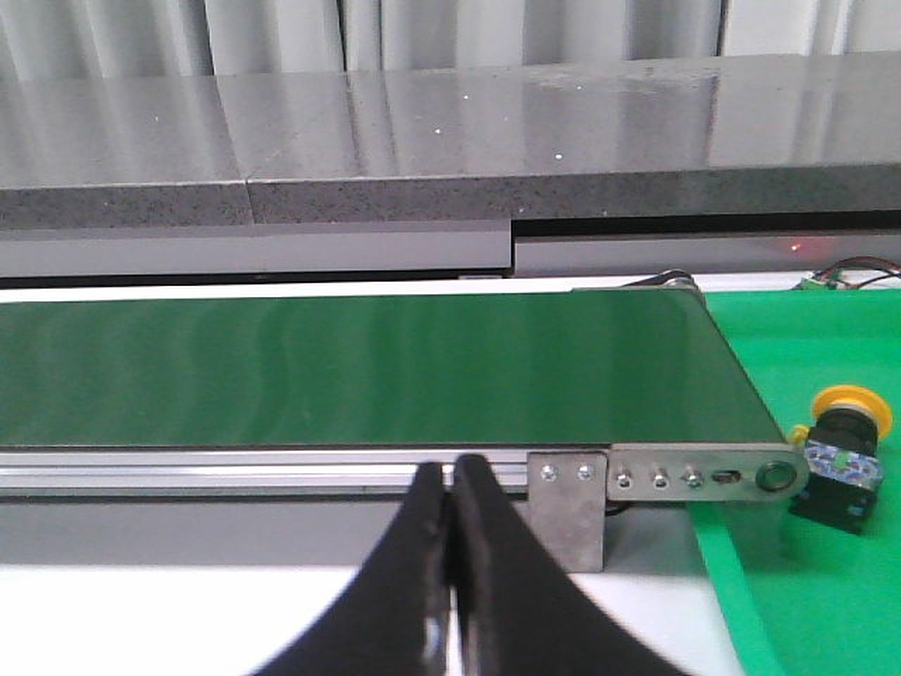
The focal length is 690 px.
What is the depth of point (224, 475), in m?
0.310
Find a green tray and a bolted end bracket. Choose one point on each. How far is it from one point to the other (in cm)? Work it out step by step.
Green tray: at (808, 590), depth ~ 30.7 cm
Bolted end bracket: at (568, 482), depth ~ 30.1 cm
Gap across the image ~ 11.7 cm
Depth gap = 30.7 - 30.1 = 0.6 cm
Straight-line distance = sqrt(gap across the image**2 + depth gap**2) = sqrt(11.7**2 + 0.6**2) = 11.7 cm
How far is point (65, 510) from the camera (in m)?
0.378
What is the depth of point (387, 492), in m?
0.318
